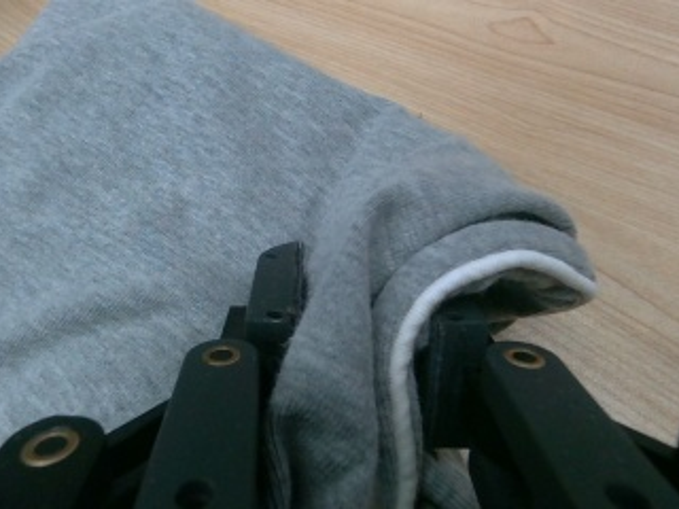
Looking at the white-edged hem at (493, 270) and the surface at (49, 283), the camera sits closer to the white-edged hem at (493, 270).
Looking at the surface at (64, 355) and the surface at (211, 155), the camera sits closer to the surface at (64, 355).
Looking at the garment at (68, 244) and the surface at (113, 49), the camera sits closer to the garment at (68, 244).
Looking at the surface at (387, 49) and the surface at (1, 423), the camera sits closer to the surface at (1, 423).
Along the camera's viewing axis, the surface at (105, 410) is 89 mm out.
